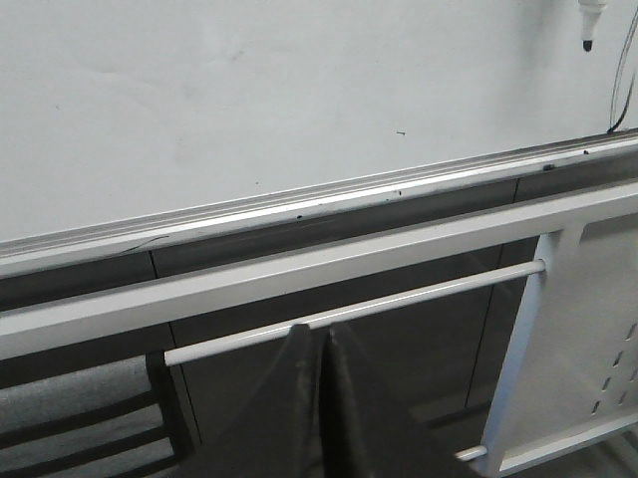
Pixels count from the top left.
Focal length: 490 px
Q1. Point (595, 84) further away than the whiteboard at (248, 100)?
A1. yes

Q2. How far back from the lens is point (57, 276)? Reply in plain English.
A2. Point (57, 276) sits about 268 mm away.

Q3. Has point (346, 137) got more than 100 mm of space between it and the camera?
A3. yes

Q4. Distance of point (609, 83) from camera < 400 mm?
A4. yes

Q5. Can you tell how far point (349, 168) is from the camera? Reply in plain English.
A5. 283 mm, roughly.

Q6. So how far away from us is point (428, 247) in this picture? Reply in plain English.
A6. I'd estimate 330 mm.

